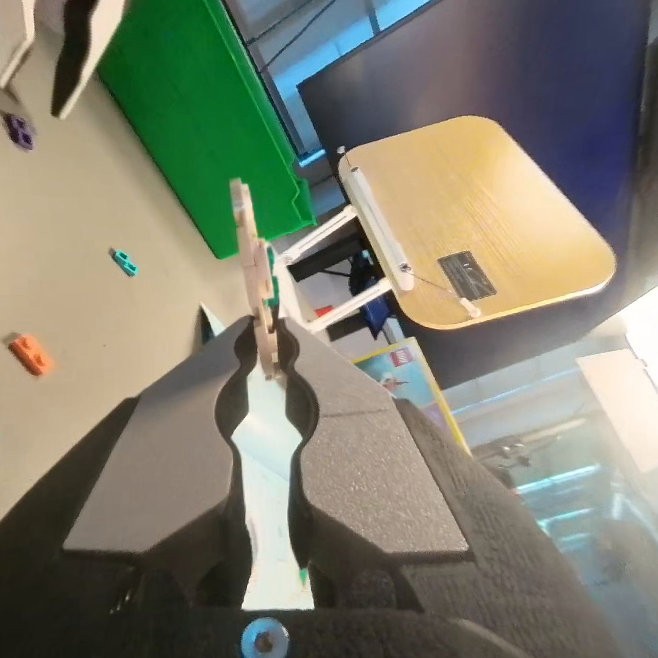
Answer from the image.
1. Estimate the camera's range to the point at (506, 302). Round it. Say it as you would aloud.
nineteen inches
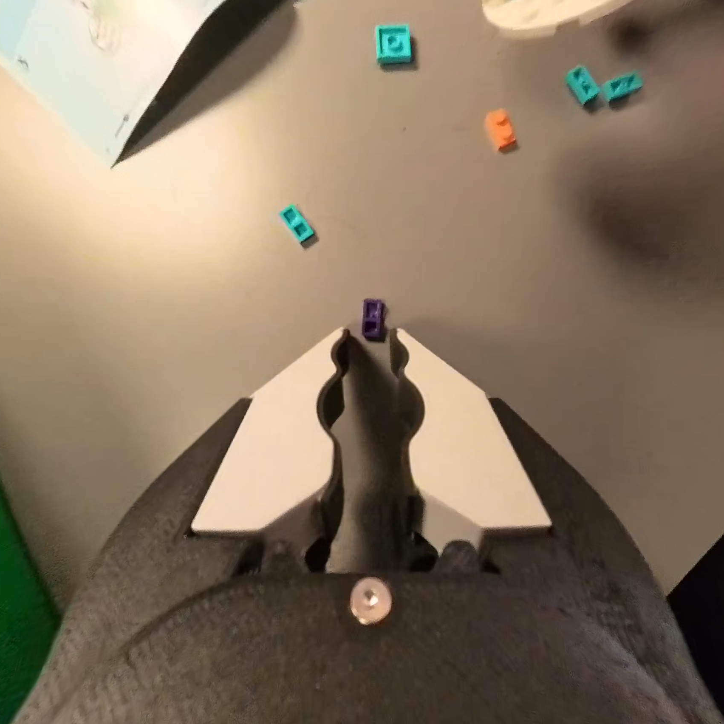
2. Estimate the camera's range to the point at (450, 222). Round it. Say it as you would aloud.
six inches
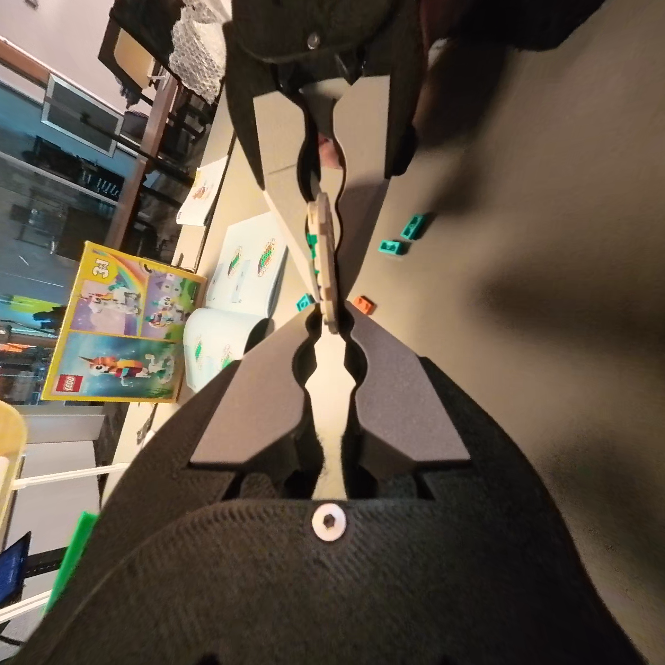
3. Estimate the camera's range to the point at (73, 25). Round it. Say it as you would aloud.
one hundred eighty inches
